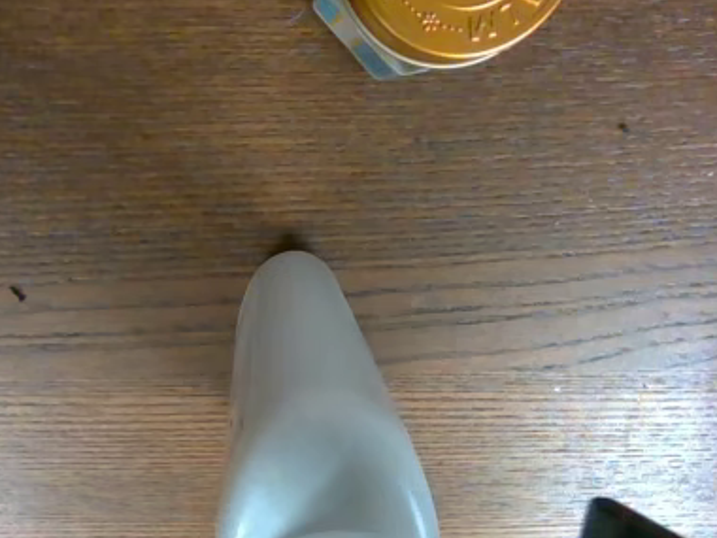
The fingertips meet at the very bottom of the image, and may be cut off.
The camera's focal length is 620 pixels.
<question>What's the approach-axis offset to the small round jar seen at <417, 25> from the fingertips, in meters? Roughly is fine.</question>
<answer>Still 0.04 m.</answer>
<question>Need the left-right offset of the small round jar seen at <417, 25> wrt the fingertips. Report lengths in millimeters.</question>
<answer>Estimate: 21 mm to the right.</answer>
